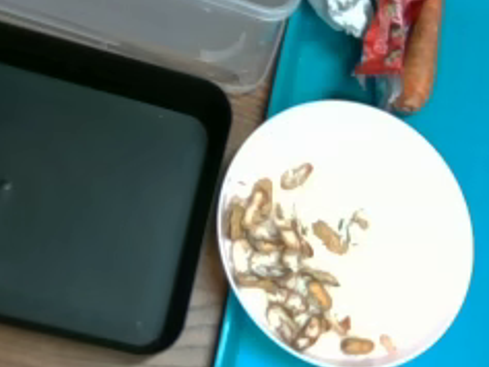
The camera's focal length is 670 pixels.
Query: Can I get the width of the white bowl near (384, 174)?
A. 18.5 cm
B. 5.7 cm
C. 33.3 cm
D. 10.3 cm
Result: A
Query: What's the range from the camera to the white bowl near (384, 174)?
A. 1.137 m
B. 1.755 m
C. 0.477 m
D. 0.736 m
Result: C
